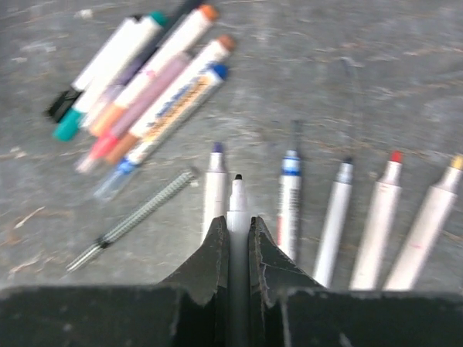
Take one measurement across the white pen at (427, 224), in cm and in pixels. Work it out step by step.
True span ~ 1.4 cm
Endpoints: (416, 219), (440, 230)
Apparent span = sqrt((440 - 416)**2 + (230 - 219)**2) = 26 px
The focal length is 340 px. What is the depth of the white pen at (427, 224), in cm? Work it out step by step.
Distance = focal length * true span / apparent span = 340 * 1.4 / 26 = 18.3 cm
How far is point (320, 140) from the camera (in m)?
0.21
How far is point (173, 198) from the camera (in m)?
0.24
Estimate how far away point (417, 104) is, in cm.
19.5
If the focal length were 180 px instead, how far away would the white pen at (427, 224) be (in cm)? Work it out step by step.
Distance = focal length * true span / apparent span = 180 * 1.4 / 26 = 9.7 cm
